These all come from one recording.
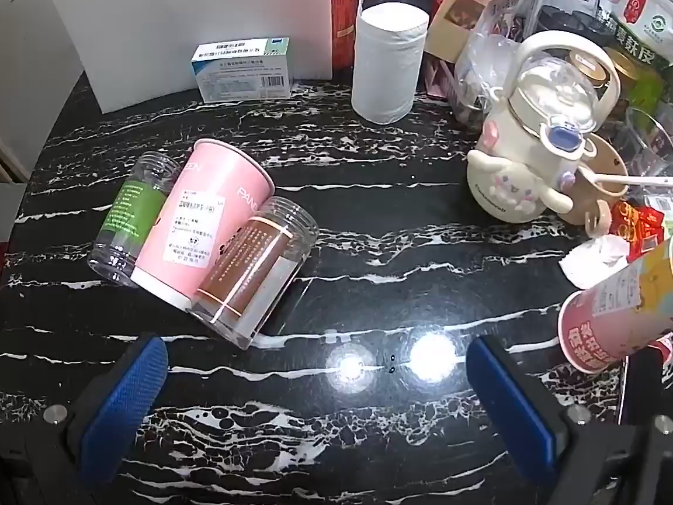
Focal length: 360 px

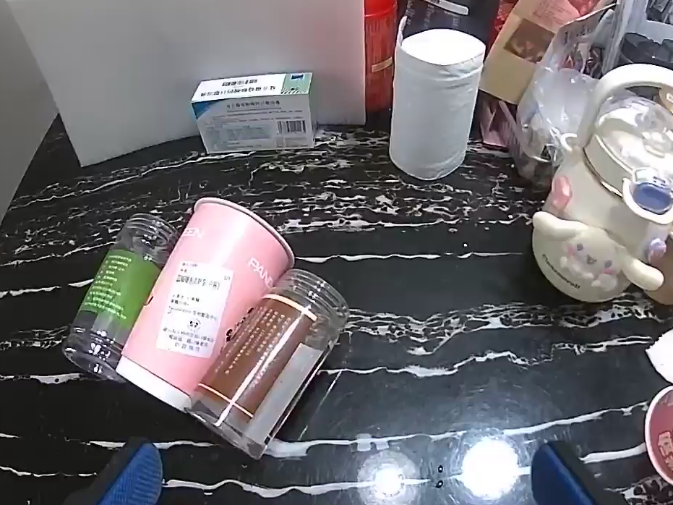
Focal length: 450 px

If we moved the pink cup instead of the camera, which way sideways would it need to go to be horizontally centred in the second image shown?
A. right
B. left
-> A
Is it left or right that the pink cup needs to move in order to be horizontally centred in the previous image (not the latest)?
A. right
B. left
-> A
